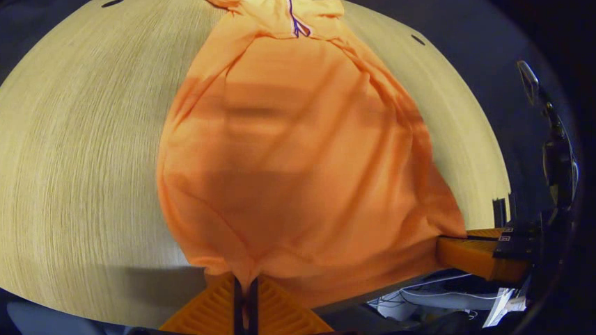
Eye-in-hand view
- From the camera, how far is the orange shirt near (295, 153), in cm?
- 20 centimeters
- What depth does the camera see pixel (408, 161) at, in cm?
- 24 centimeters
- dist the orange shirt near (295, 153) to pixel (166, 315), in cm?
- 19 centimeters
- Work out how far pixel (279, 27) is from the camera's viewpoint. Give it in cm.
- 28 centimeters
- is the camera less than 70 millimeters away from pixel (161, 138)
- nope
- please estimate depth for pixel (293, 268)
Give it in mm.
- 155 millimeters
